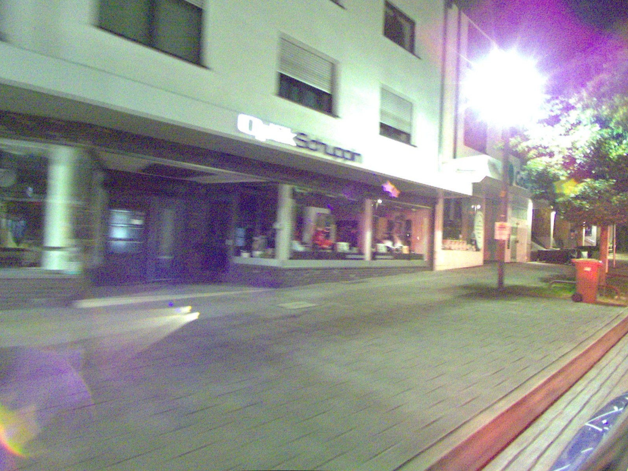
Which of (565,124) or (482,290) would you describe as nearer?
(482,290)

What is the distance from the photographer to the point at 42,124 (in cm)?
598

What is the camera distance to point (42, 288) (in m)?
6.00

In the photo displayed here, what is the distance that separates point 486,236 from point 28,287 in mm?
16714

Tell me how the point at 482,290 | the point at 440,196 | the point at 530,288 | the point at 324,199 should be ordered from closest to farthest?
the point at 482,290 < the point at 530,288 < the point at 440,196 < the point at 324,199

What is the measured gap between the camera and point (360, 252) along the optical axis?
462 inches

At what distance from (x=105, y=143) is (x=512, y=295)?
8.90m

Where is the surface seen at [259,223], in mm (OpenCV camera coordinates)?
(-2221, -468, 15537)

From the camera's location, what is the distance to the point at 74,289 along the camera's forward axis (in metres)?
6.21

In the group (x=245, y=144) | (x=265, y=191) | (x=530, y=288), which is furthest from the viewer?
(x=265, y=191)

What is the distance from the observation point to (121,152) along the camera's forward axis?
6.70m

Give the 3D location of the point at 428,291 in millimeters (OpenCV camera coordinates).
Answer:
(2650, 1256, 9310)

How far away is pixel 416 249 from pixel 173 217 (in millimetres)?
8994

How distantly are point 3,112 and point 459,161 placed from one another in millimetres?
13113

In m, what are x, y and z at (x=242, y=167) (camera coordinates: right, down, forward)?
(-1.60, -1.46, 8.53)

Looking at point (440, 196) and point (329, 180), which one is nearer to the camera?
point (329, 180)

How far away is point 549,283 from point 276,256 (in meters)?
7.95

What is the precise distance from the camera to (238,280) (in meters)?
9.86

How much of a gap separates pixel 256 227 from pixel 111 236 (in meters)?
7.16

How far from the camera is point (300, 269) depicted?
9854 millimetres

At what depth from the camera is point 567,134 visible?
11.2 metres

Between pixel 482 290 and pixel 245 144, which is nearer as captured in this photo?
pixel 245 144

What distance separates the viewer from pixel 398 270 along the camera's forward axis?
12950 millimetres
